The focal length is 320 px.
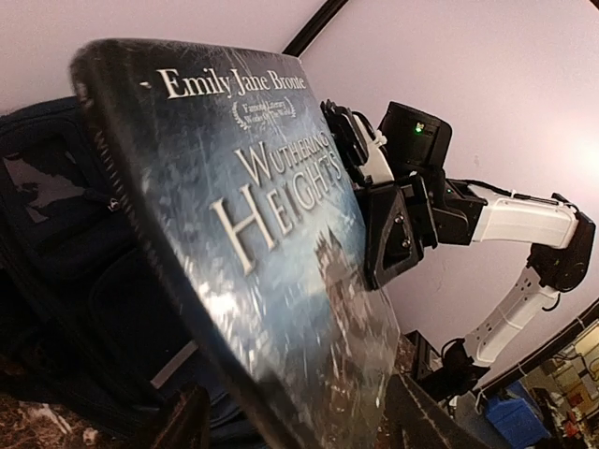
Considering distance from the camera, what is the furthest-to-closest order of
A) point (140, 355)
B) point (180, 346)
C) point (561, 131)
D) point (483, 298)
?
point (483, 298) > point (561, 131) > point (180, 346) > point (140, 355)

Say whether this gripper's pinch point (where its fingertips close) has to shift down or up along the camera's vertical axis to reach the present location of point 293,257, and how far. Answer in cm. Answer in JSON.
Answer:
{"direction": "up", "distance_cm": 4.2}

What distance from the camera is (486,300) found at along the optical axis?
26.70 inches

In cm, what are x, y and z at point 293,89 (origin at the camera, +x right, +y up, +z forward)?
(0.1, 7.7, 17.0)

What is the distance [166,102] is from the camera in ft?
0.28

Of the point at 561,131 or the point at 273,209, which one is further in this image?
the point at 561,131

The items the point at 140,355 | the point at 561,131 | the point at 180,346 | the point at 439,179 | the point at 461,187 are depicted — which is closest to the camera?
the point at 140,355

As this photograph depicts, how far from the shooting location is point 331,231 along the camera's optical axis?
0.16 meters

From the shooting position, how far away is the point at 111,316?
0.764 ft

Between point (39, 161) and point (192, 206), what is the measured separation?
296mm

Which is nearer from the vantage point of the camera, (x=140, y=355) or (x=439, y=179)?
(x=140, y=355)

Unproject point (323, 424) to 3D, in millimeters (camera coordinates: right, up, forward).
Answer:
(13, -78, 109)

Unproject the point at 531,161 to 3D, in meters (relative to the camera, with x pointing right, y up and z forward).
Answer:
(0.536, 0.144, 0.569)

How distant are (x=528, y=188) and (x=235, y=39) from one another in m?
0.71

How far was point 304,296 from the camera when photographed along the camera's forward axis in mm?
122

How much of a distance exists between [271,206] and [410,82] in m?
0.68

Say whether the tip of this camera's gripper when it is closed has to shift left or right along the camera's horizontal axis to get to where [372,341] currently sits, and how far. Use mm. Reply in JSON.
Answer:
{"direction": "right", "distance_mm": 44}

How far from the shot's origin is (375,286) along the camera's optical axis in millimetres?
193

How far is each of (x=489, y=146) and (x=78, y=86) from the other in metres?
0.75

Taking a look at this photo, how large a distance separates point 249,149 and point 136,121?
4.9 centimetres

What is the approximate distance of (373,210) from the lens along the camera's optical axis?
217mm

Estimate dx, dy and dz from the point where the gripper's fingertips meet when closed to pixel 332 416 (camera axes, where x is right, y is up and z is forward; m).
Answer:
(0.015, -0.024, 0.023)

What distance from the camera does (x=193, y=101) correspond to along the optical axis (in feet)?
0.32

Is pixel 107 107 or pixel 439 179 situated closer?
pixel 107 107

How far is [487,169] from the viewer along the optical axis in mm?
620

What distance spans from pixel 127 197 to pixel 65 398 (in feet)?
0.74

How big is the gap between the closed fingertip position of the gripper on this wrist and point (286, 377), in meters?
0.01
